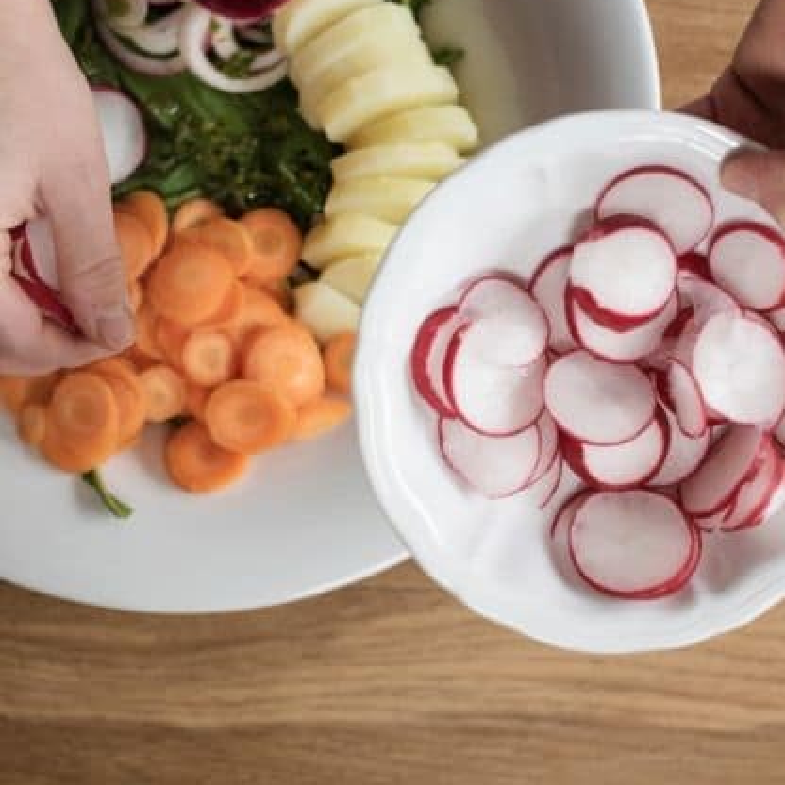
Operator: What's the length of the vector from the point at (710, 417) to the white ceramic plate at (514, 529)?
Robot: About 6.9 cm
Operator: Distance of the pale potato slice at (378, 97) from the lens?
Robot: About 77.4 cm
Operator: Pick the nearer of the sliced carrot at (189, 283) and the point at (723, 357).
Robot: The point at (723, 357)
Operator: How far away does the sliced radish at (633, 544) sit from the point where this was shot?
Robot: About 65.2 cm
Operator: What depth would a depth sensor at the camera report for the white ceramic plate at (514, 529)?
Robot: About 66.8 cm
